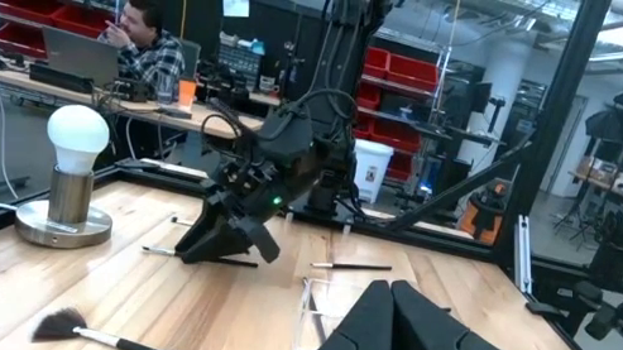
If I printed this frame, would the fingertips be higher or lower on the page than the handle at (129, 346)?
Higher
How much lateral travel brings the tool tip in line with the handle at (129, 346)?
Left: 19.8 centimetres
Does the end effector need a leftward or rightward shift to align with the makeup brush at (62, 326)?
Left
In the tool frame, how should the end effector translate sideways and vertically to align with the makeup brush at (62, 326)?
Left: 25.9 centimetres; down: 14.0 centimetres
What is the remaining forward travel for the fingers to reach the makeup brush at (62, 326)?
20.1 centimetres
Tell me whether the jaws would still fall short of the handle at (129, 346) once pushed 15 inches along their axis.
Nope
